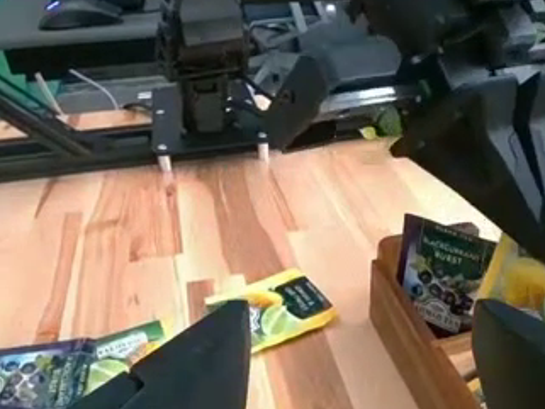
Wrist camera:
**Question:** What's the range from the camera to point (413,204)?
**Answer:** 508 millimeters

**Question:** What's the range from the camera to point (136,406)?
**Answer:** 65 millimeters

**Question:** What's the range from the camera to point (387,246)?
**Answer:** 351 millimeters

